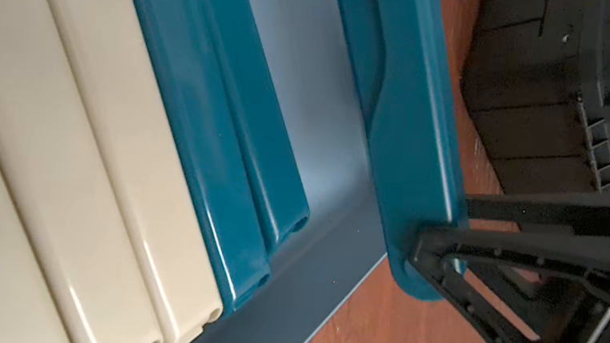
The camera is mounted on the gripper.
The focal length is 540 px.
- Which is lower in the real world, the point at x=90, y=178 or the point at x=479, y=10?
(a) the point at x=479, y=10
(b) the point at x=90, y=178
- (a) the point at x=479, y=10
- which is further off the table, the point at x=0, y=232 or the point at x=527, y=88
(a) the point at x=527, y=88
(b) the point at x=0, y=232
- (a) the point at x=527, y=88
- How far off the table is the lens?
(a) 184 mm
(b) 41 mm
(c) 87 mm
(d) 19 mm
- (a) 184 mm
